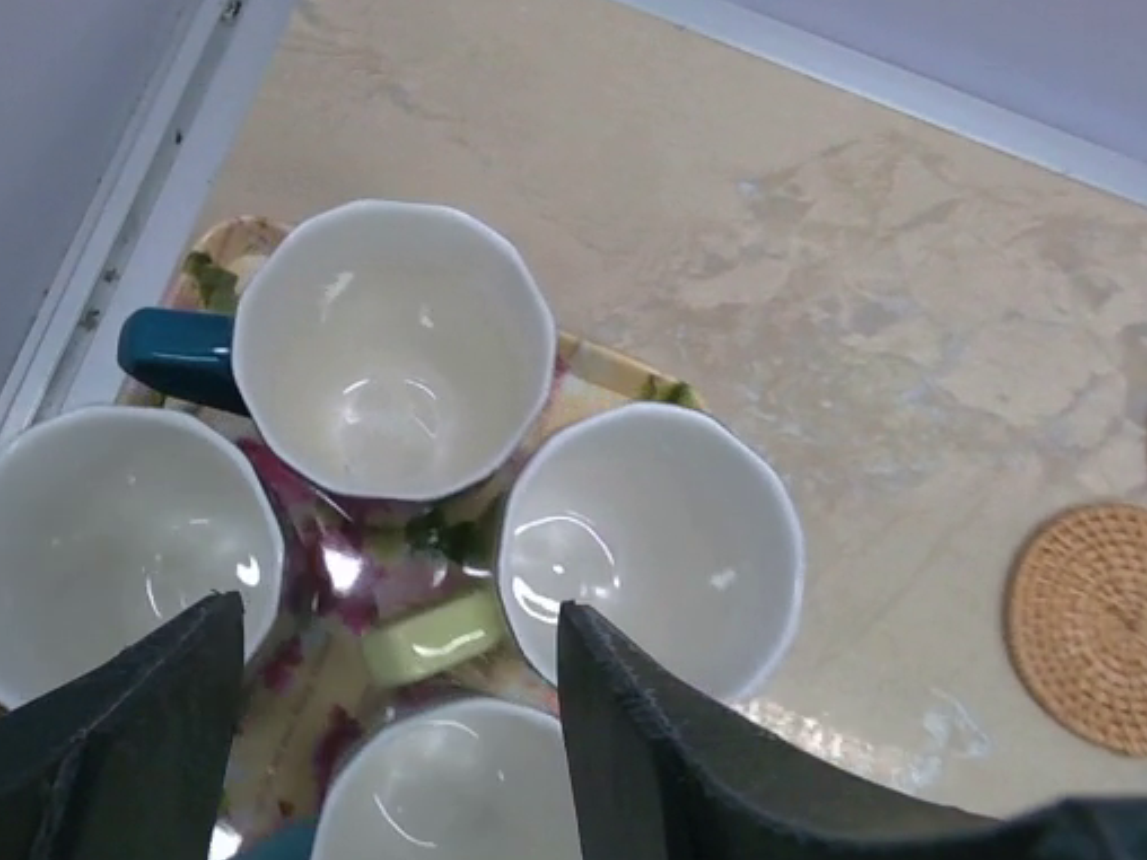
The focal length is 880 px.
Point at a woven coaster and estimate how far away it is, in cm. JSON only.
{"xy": [1082, 585], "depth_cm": 35.0}
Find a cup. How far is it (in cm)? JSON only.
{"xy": [120, 513], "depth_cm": 22.8}
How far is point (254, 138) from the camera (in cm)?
36.0
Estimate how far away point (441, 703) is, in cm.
21.9
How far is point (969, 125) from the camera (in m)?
0.396
